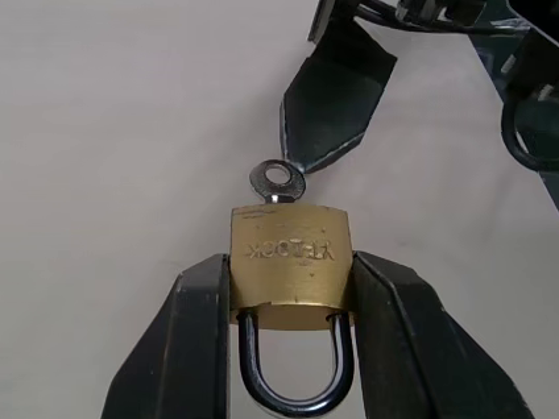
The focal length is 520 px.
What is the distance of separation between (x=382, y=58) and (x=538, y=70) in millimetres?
56

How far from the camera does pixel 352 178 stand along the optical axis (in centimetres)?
28.5

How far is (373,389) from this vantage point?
85 mm

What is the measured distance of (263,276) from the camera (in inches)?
3.55

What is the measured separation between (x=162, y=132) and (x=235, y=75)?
71 millimetres

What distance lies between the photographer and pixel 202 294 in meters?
0.081

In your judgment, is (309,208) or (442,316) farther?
(309,208)

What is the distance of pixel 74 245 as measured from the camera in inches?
8.86

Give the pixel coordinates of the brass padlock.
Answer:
(290, 269)

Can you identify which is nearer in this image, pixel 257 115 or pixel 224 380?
pixel 224 380

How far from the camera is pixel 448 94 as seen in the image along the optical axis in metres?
0.351

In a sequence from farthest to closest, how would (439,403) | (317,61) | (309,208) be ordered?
(317,61) > (309,208) > (439,403)

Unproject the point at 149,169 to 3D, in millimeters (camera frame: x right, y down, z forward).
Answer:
(-66, -20, 264)

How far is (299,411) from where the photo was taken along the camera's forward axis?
0.083m

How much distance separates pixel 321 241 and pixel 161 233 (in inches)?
6.12

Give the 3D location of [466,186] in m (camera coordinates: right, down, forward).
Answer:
(0.102, -0.012, 0.295)

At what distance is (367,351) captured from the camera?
0.089m

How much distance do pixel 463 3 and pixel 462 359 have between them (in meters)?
0.140
